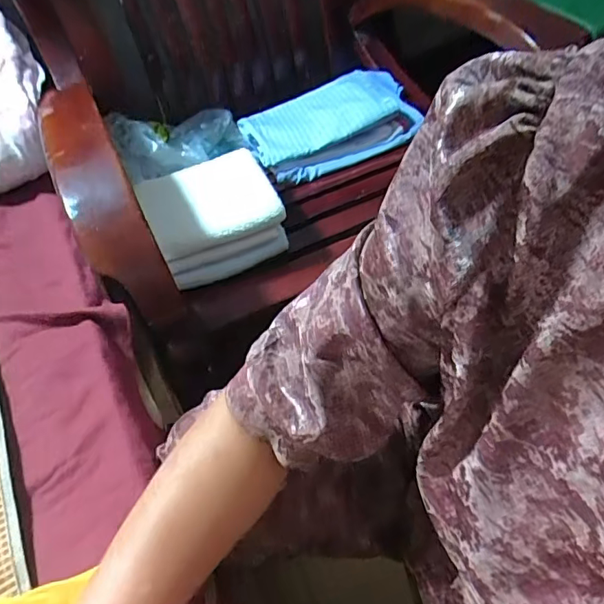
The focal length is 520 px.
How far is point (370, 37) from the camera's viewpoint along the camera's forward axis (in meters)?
1.01

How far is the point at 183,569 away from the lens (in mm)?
339

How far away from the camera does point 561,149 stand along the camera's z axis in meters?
0.21

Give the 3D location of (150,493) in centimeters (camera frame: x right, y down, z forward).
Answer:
(-10.5, 13.3, 35.7)

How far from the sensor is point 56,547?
42.2 centimetres

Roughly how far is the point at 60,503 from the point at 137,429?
91mm

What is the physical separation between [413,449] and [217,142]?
0.73 metres

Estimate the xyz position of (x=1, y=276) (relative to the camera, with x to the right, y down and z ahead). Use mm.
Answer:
(-357, -31, 612)

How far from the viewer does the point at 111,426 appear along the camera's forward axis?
49.7 cm

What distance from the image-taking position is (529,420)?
262 mm

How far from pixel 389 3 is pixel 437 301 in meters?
0.93

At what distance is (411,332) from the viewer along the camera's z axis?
0.933 ft

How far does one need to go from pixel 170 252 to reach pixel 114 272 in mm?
149

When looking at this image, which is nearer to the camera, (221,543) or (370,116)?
(221,543)

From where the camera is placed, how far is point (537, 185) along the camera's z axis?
0.22m

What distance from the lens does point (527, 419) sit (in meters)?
0.26

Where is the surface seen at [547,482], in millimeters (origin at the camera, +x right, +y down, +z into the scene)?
(126, 93, 264)

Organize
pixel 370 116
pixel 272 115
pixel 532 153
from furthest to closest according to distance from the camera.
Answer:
pixel 272 115 > pixel 370 116 > pixel 532 153

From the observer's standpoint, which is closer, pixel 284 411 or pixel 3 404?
pixel 284 411

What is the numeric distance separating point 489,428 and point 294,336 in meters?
0.13

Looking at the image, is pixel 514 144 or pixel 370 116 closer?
pixel 514 144

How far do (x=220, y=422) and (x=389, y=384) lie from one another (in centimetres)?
13.1

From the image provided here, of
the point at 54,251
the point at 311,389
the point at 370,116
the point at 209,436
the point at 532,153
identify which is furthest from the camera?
the point at 370,116
